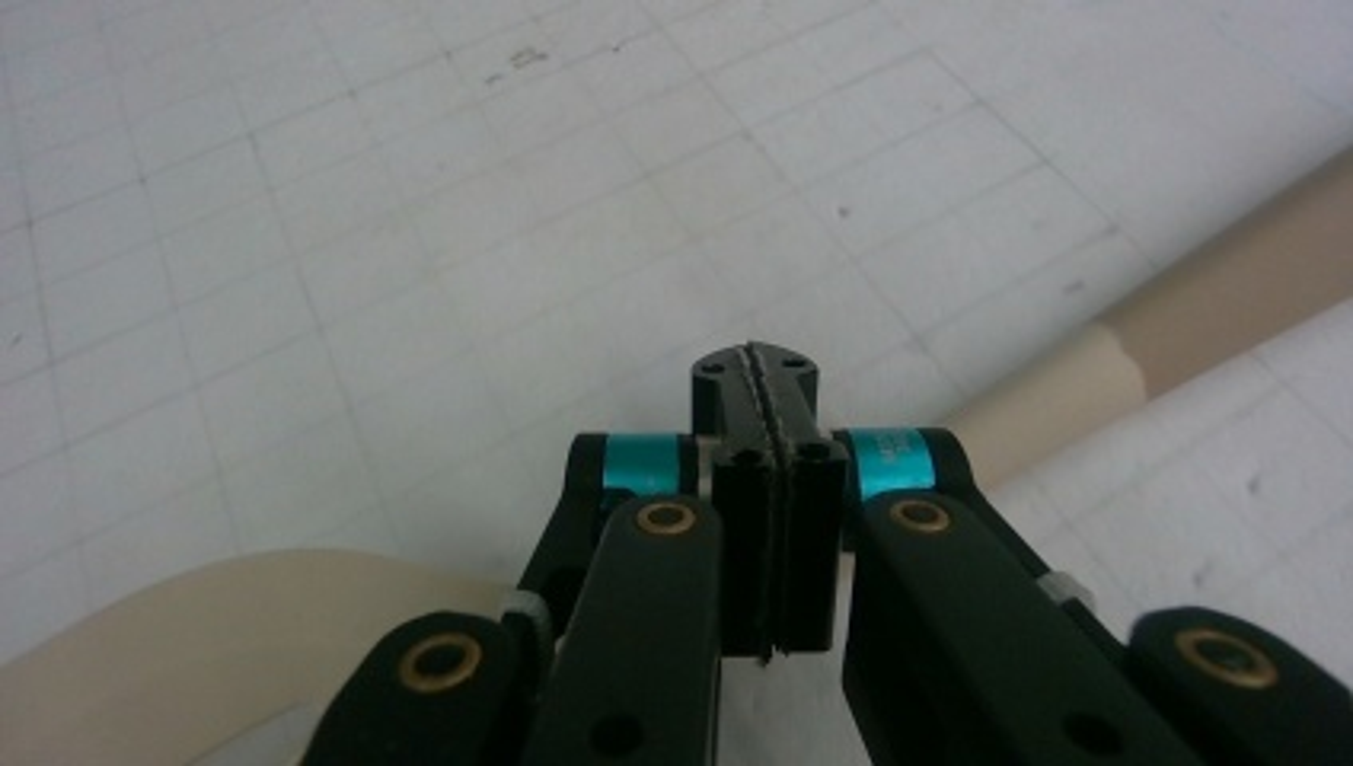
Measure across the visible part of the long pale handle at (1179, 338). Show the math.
Actual size ≈ 1.7 cm
Endpoints: (1145, 287), (1202, 372)
Size in the image = √((1202 - 1145)² + (372 - 287)²) = 102 px
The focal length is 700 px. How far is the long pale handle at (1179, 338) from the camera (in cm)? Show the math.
Distance from the camera = focal length · actual size / size in the image = 700 · 1.7 / 102 = 11.7 cm
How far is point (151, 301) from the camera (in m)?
0.136
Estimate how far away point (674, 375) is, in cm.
12.3
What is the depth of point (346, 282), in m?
0.135
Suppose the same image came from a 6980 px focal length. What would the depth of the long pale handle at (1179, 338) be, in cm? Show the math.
Distance from the camera = focal length · actual size / size in the image = 6980 · 1.7 / 102 = 116.3 cm
